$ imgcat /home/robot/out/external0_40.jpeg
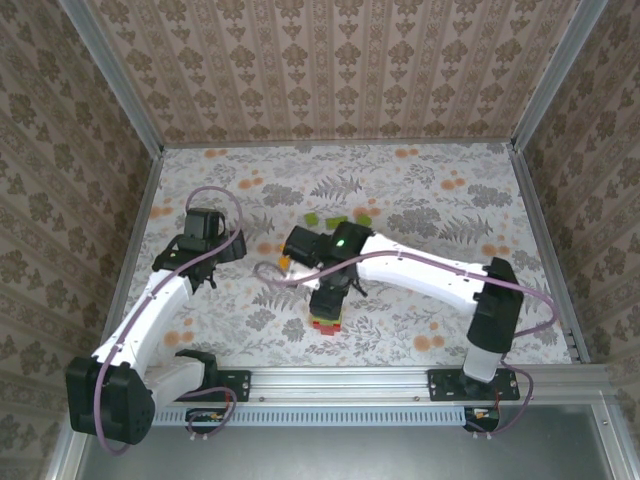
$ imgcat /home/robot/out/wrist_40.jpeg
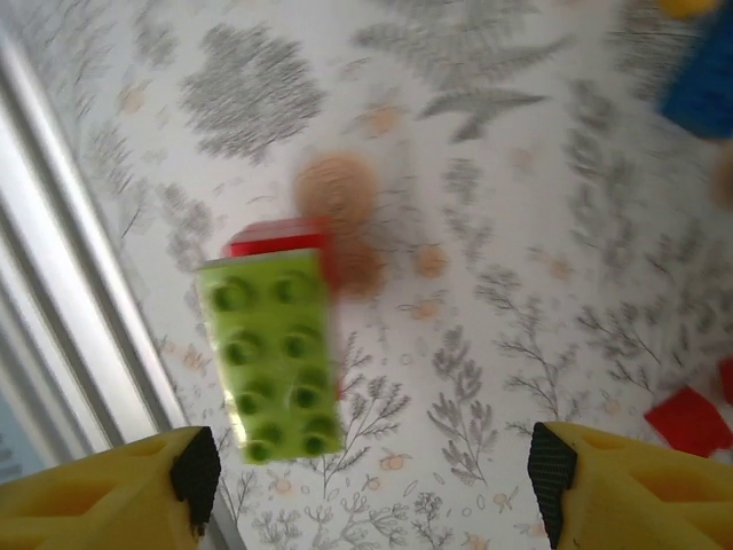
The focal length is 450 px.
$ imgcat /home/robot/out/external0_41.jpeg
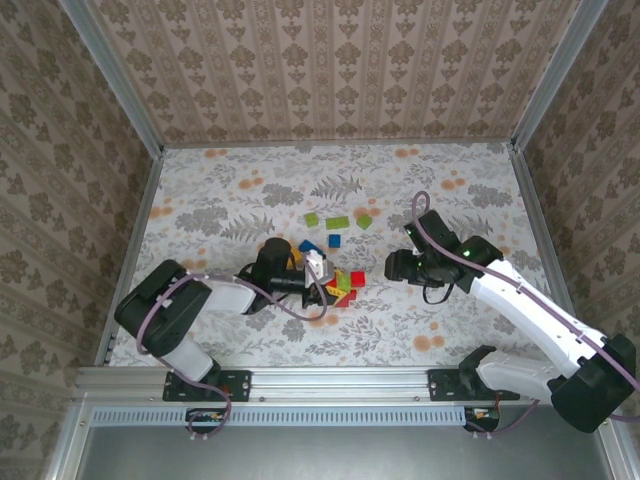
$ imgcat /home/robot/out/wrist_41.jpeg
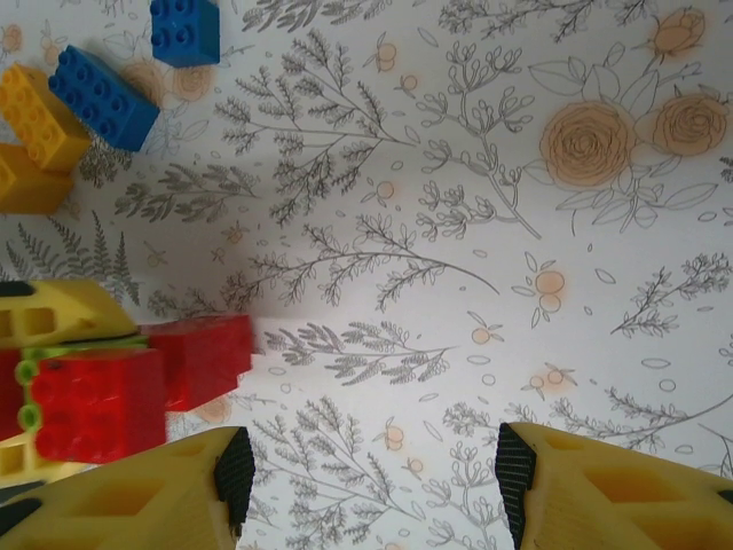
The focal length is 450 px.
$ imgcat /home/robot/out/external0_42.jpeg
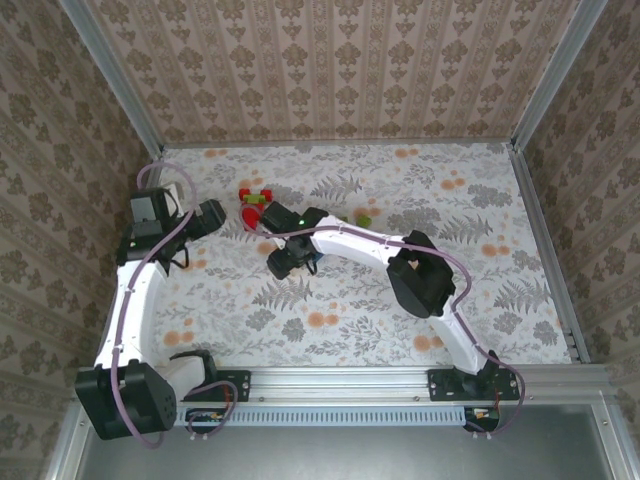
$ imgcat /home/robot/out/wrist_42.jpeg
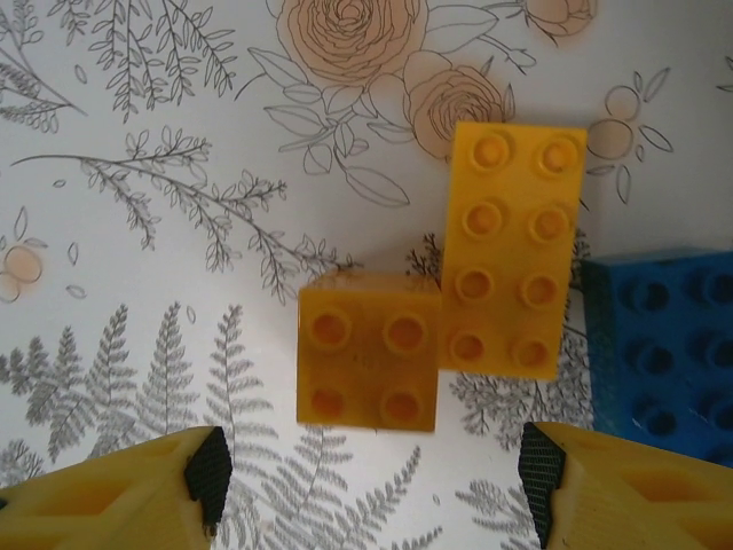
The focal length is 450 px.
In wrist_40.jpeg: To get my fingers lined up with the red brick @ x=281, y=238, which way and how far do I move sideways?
left 3.0 centimetres
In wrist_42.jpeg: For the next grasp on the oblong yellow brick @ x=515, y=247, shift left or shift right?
right
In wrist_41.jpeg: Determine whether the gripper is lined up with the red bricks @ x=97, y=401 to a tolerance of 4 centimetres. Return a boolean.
false
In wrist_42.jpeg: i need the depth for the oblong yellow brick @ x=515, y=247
11.0 centimetres
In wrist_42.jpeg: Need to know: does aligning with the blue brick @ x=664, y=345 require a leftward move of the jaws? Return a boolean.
false
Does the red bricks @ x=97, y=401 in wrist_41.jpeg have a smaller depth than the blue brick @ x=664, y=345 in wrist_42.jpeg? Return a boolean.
false
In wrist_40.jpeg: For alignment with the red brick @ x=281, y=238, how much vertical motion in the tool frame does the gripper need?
up 2.0 centimetres
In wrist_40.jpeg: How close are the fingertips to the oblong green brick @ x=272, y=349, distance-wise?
4.7 centimetres
